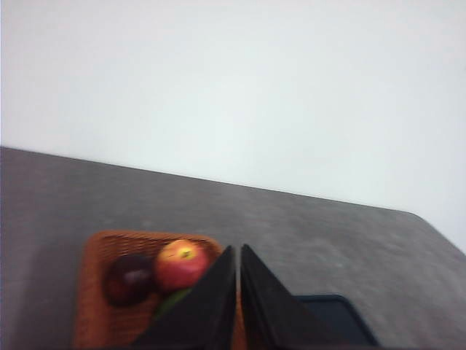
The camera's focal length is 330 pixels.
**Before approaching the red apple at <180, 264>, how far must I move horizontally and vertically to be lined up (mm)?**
78 mm left and 192 mm down

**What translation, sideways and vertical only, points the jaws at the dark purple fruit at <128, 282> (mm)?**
135 mm left and 194 mm down

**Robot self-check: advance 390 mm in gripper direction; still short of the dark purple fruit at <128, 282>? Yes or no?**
No

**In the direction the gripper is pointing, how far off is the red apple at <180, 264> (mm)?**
~263 mm

